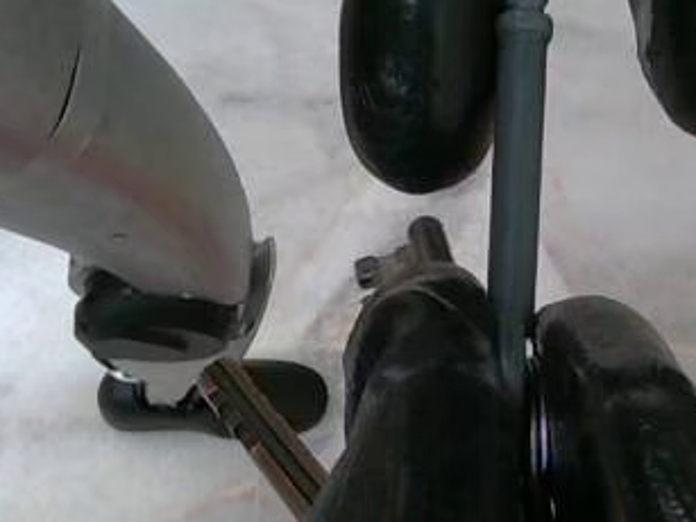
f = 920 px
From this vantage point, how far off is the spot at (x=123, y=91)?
about 33.1cm
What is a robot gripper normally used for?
It is used to grasp, hold and move objects.
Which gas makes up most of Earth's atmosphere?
Nitrogen
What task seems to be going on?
Unclear; possibly handling an object near the floor
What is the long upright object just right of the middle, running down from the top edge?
A grey rod
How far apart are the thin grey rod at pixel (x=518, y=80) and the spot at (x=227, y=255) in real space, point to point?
about 34.8cm
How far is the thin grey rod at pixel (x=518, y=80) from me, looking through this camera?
about 9.6cm
